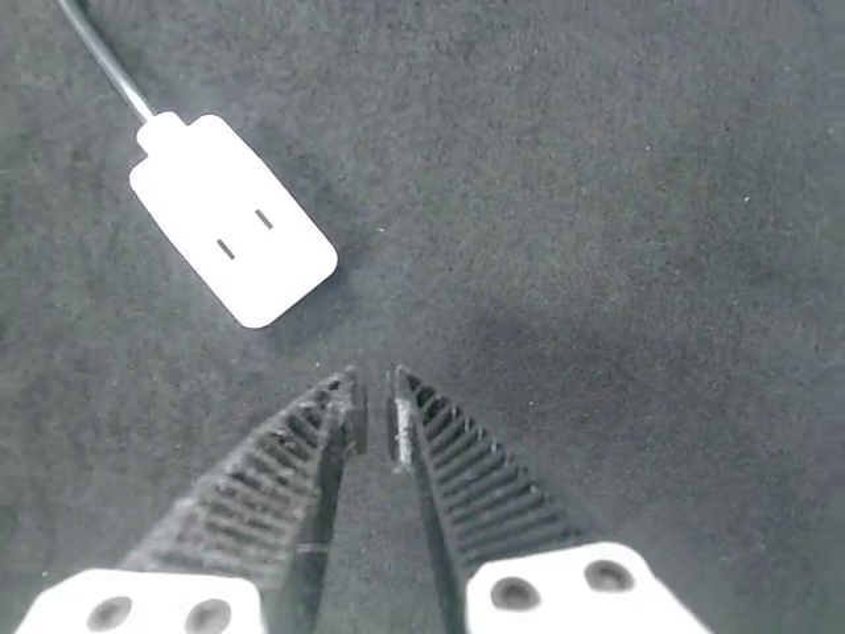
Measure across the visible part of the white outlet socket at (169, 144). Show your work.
Physical size ≈ 9.3 cm
Edge pixels: (80, 37), (299, 300)
Apparent size = √((299 − 80)² + (300 − 37)²) = 342 px
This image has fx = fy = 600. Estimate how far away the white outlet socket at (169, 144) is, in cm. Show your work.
Distance = focal length × physical size / apparent size = 600 × 9.3 / 342 = 16.3 cm
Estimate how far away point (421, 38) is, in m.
0.17
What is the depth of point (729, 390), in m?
0.19
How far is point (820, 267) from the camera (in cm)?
19.3
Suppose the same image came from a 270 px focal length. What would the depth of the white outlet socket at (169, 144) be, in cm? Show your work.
Distance = focal length × physical size / apparent size = 270 × 9.3 / 342 = 7.3 cm
